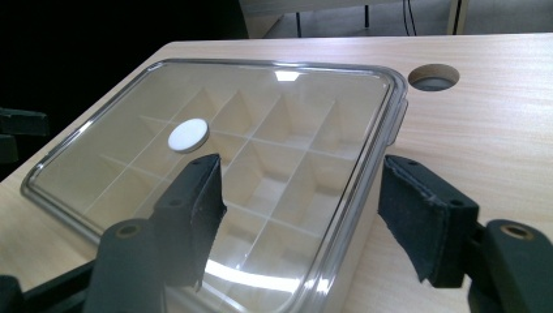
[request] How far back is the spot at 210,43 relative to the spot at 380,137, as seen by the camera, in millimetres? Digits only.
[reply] 382
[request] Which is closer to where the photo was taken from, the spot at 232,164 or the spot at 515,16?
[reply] spot at 232,164
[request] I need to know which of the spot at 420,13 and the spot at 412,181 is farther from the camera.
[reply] spot at 420,13
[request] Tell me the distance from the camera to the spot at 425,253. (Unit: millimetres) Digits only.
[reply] 73
